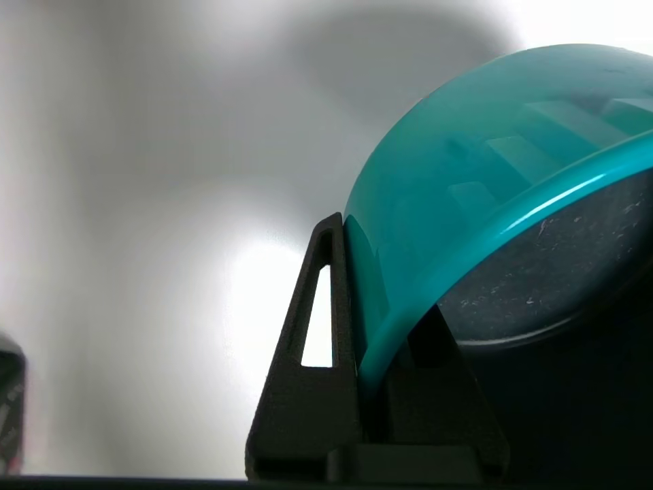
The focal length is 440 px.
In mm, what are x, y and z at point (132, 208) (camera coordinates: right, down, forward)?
(-85, -16, 191)

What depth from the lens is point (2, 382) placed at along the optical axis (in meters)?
0.189

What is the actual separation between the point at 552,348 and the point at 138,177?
0.549 ft

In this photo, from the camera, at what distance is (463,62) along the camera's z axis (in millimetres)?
188

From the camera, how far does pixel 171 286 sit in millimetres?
202

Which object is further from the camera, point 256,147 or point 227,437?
point 227,437

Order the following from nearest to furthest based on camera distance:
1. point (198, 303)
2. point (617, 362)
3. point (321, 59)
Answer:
1. point (617, 362)
2. point (321, 59)
3. point (198, 303)

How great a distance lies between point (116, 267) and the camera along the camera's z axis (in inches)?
7.76

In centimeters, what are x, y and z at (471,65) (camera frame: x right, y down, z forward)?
(6.1, -7.5, 18.8)

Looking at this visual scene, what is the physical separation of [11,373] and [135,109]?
13.2 centimetres

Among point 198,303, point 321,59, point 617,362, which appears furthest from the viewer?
point 198,303

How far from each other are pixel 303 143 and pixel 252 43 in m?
0.044

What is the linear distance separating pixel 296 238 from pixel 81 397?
133mm

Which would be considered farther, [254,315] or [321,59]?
[254,315]

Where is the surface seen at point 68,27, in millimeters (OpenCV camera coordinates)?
(-100, -85, 169)

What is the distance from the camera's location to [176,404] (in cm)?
21.9

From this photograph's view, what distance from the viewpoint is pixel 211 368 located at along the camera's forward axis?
216mm

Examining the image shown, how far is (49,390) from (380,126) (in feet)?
0.660

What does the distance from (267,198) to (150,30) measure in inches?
3.16

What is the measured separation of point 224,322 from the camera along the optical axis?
210 millimetres

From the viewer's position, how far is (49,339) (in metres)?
0.203

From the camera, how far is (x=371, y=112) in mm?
189

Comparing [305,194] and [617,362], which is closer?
[617,362]
